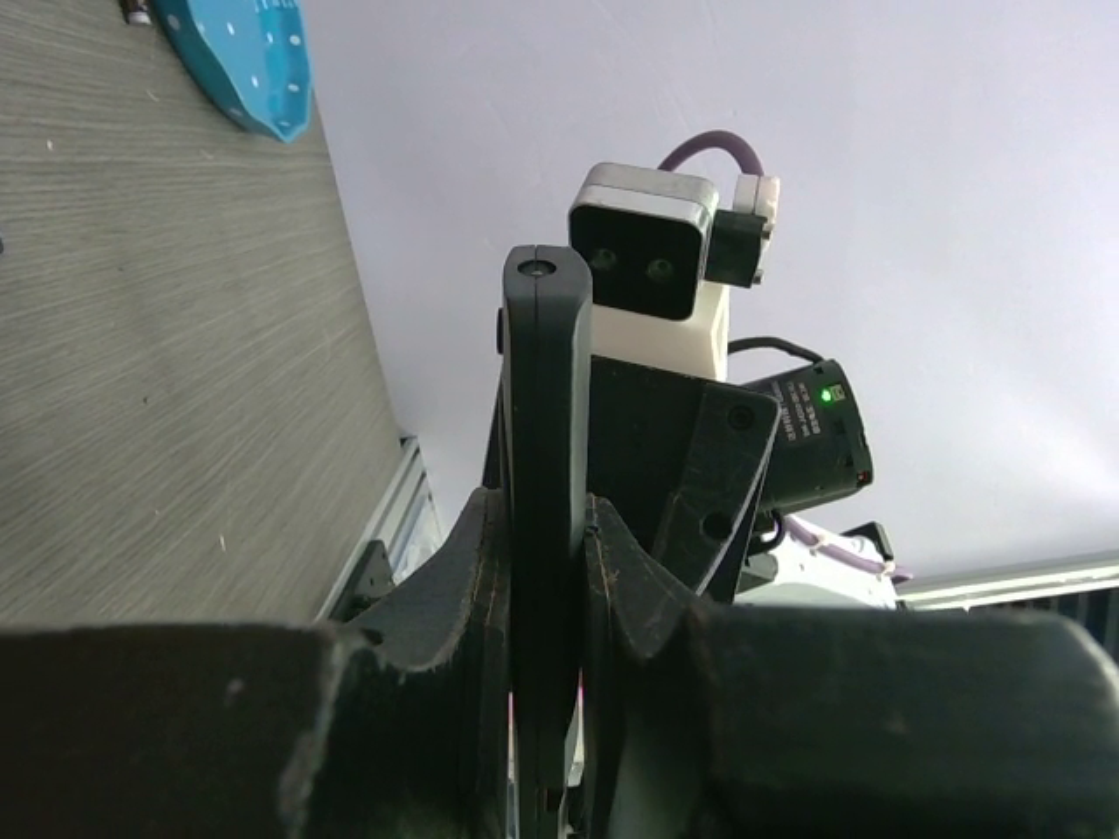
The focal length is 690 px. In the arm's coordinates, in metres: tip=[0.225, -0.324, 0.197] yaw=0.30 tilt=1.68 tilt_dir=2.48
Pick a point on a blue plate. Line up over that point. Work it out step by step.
Blue plate: at (242, 48)
Going straight down, the gripper lands: left of the picture
Offset right in the picture ≈ -0.215 m (as if seen from straight overhead; perspective puts the point's pixel right of the landing spot)
Offset up in the picture ≈ 0.355 m
Picture right, in the arm's axes = (cos(yaw), sin(yaw)) = (cos(0.30), sin(0.30)) = (0.955, 0.296)
Picture up, in the arm's axes = (-sin(yaw), cos(yaw)) = (-0.296, 0.955)
Move = offset right × picture right + offset up × picture up = -0.215 × (0.955, 0.296) + 0.355 × (-0.296, 0.955) = (-0.310, 0.275) m
New position = tip + move = (0.225, -0.324) + (-0.310, 0.275) = (-0.085, -0.049) m
Length of the move = √((-0.310)² + 0.275²) = 0.414 m
Lined up before the move (within 0.02 m)? 0.414 ≥ 0.02, so no
